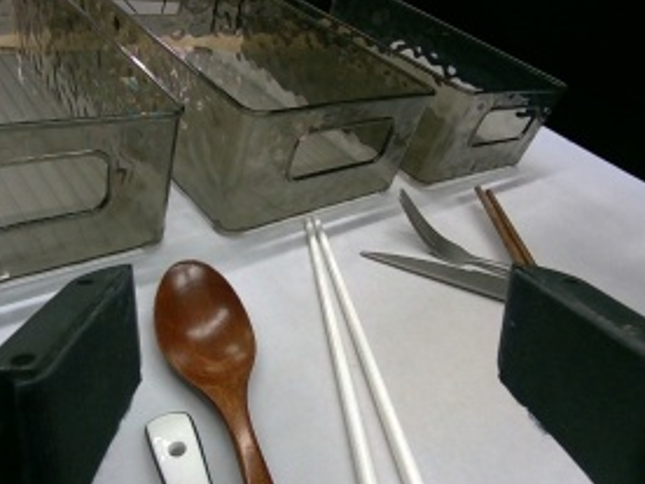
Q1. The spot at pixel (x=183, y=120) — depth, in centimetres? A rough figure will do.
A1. Roughly 28 cm from the viewpoint.

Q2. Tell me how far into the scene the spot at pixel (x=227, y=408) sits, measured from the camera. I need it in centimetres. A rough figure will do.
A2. Around 19 cm.

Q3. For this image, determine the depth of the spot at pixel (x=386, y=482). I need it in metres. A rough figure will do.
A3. Maybe 0.20 m.

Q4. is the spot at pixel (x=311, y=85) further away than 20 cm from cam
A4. Yes

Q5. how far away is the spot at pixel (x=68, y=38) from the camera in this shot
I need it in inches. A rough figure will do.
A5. Roughly 12 in.

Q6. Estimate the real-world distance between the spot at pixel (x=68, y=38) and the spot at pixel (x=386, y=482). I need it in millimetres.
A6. Around 301 mm.

